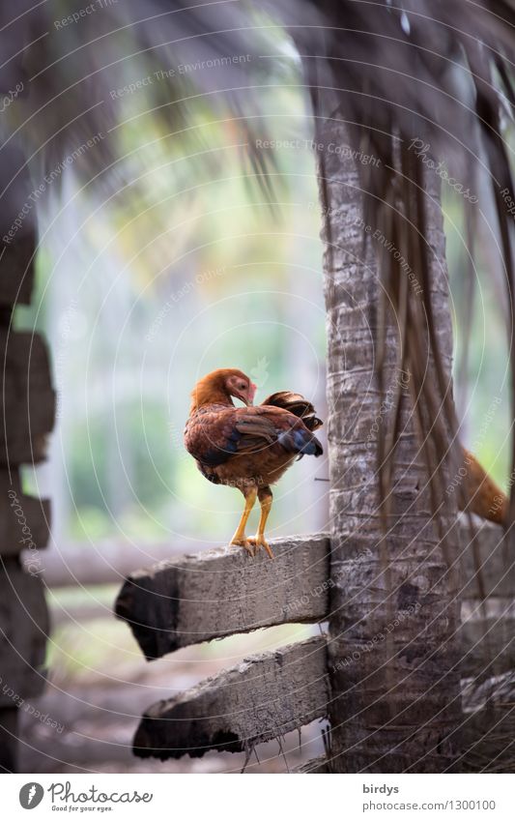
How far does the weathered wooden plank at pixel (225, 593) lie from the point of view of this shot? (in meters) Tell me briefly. Around 1.79 meters.
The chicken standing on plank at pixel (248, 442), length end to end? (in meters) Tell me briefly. close to 0.30 meters
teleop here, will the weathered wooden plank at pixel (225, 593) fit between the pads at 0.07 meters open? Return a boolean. false
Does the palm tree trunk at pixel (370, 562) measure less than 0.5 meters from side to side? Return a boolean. true
